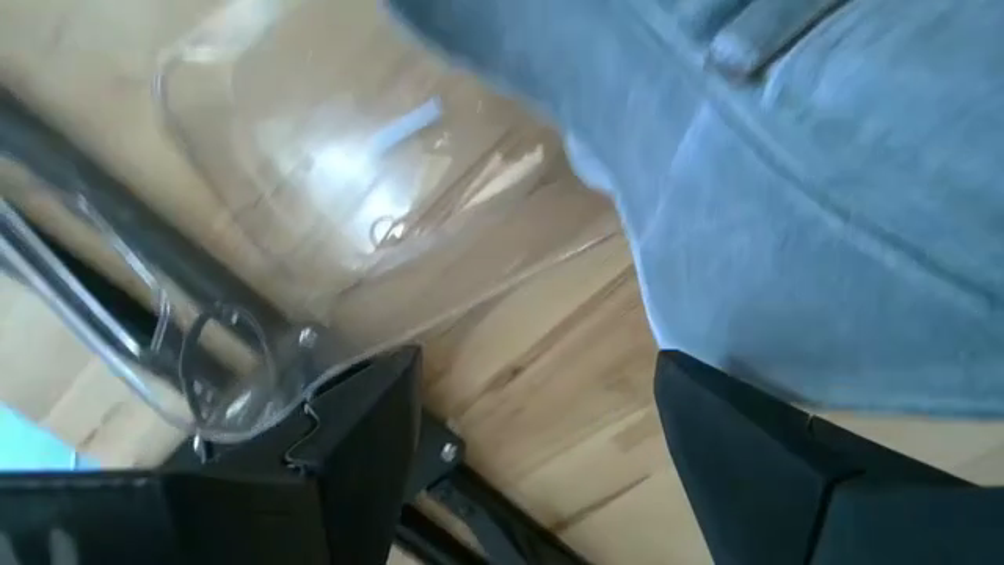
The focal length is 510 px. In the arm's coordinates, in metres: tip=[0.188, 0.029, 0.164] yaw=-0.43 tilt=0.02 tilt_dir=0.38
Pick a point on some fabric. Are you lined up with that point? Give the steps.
Fabric: pixel (800, 174)
Spot straight below the gripper: (521, 215)
Offset right in the image ~ 0.115 m
Offset up in the image ~ 0.028 m
Image right, in the arm's axes = (cos(yaw), sin(yaw)) = (cos(-0.43), sin(-0.43)) = (0.909, -0.417)
Image up, in the arm's axes = (-sin(yaw), cos(yaw)) = (0.417, 0.909)
Move = offset right * image right + offset up * image up = 0.115 * (0.909, -0.417) + 0.028 * (0.417, 0.909) = (0.116, -0.023) m
Target = tip + move = (0.188, 0.029) + (0.116, -0.023) = (0.304, 0.006) m
Distance to move = sqrt(0.116**2 + (-0.023)**2) = 0.118 m
Lined up (within 0.02 m)? 0.118 >= 0.02, so no
